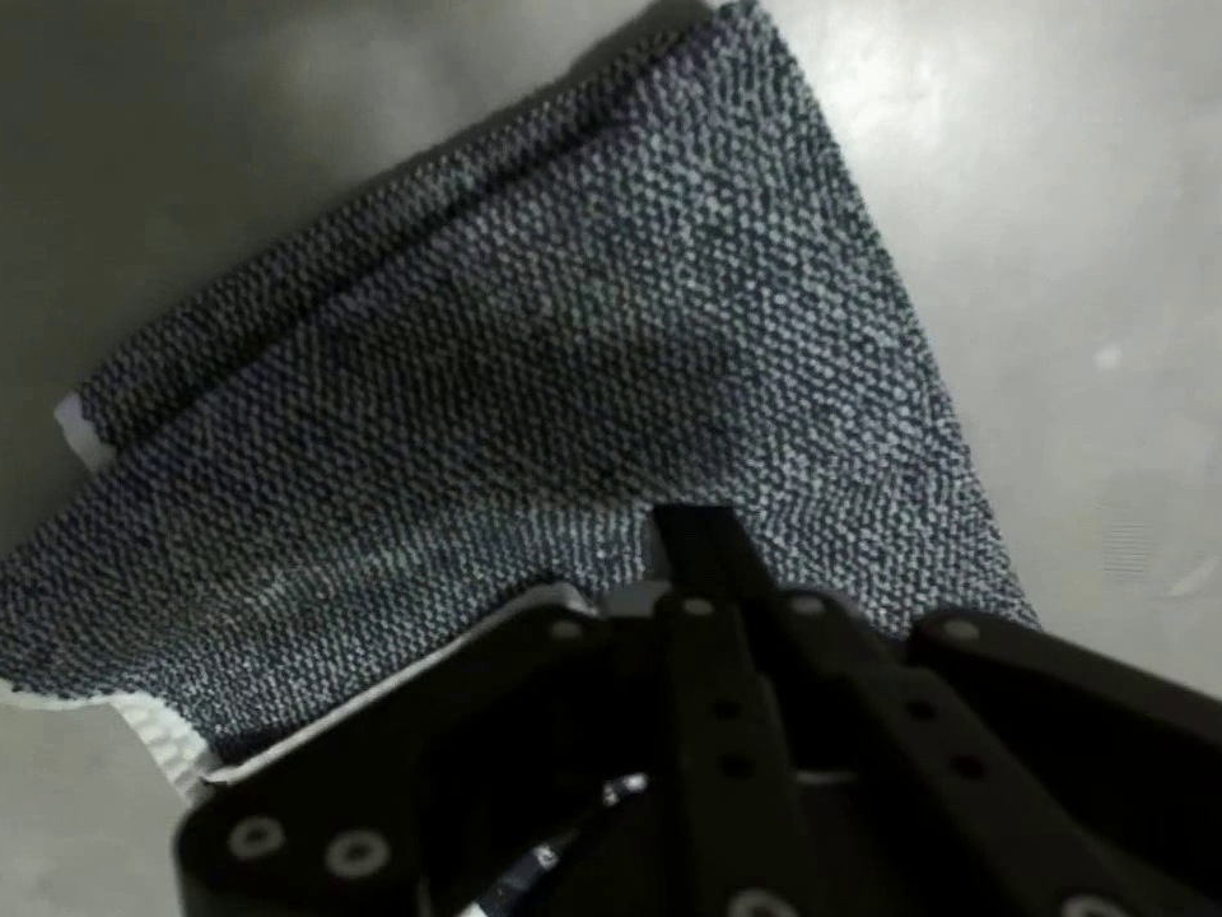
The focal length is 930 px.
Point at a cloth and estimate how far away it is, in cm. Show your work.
Position in the image: (591, 329)
Edges: (20, 700), (907, 302)
Apparent span = √((907 - 20)² + (700 - 302)²) = 972 px
Physical span ≈ 22.7 cm
Distance = focal length · physical span / apparent span = 930 · 22.7 / 972 = 21.7 cm
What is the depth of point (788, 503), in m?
0.216
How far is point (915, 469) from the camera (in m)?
0.213
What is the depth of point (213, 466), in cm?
21.1
